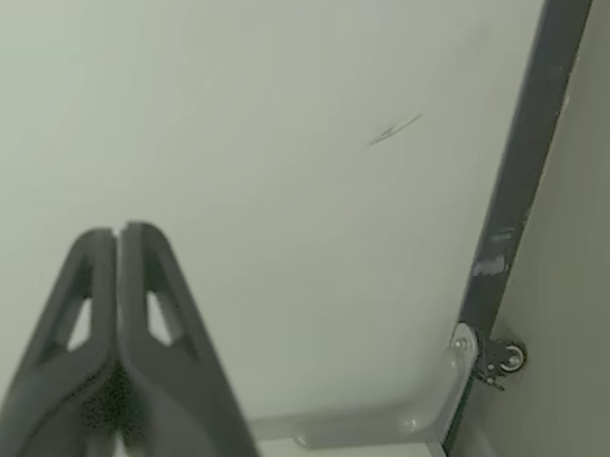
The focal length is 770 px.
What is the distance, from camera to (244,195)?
806 millimetres

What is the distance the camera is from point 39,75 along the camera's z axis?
0.65m

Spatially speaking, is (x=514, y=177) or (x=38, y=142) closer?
(x=38, y=142)

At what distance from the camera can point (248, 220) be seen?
0.83 metres

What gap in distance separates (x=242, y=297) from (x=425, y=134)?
26.2 cm

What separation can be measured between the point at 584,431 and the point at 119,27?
614 mm

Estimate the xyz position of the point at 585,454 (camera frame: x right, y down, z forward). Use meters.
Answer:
(0.271, 0.227, 0.877)

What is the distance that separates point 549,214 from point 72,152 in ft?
1.62

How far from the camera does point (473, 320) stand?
1013 millimetres

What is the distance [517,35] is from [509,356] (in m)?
0.37

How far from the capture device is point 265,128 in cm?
76.1

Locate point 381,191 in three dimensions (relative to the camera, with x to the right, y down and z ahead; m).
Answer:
(0.075, -0.039, 0.853)

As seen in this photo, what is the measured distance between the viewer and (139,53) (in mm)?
669

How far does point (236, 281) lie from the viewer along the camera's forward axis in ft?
2.88

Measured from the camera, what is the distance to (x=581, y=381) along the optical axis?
0.87 m

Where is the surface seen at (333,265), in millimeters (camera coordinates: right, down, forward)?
(28, 42, 904)

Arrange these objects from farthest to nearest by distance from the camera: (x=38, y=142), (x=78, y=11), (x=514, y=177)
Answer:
(x=514, y=177) > (x=38, y=142) > (x=78, y=11)

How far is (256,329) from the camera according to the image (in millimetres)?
939

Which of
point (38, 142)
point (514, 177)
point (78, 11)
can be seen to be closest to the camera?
point (78, 11)

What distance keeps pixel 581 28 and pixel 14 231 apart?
568mm

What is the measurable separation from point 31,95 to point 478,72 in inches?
16.52
